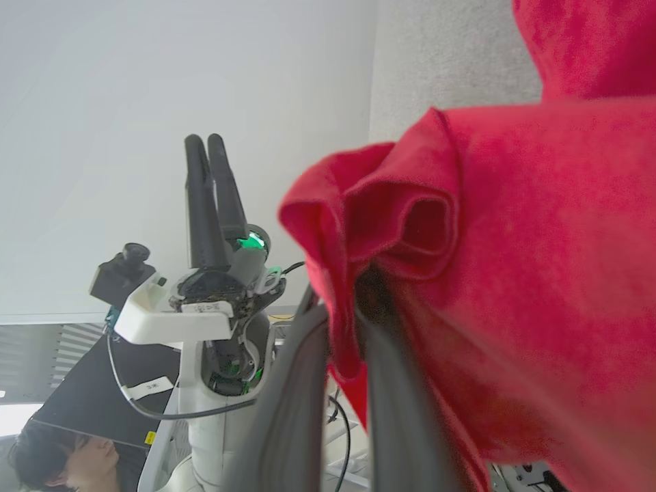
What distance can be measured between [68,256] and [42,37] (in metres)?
0.388

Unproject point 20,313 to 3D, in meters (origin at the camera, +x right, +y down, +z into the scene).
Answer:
(-0.637, 0.141, 0.694)

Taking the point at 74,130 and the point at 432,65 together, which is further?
the point at 74,130

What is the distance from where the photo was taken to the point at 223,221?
26.6cm

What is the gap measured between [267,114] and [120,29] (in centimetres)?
27.4

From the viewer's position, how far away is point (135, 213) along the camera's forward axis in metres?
0.649

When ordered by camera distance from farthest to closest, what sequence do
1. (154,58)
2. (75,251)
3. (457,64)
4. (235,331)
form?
(75,251), (154,58), (235,331), (457,64)

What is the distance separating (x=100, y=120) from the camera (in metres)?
0.595

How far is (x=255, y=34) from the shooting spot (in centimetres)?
57.9

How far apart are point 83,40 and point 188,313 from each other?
1.988 feet

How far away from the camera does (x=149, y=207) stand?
25.62 inches

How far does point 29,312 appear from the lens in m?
0.692

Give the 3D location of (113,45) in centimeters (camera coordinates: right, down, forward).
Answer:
(-36.4, -34.0, 56.3)

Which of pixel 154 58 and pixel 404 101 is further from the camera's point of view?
pixel 154 58

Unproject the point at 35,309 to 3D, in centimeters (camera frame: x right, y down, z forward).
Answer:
(-59.8, 13.0, 68.9)

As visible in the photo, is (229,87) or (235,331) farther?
(229,87)

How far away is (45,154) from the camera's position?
1.989 ft

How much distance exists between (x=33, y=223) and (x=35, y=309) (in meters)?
0.182

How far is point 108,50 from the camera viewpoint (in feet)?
1.852

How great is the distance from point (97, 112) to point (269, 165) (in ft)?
1.014

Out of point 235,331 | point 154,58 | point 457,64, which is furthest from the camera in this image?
point 154,58

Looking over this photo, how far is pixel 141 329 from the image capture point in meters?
0.213

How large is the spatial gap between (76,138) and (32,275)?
11.57 inches
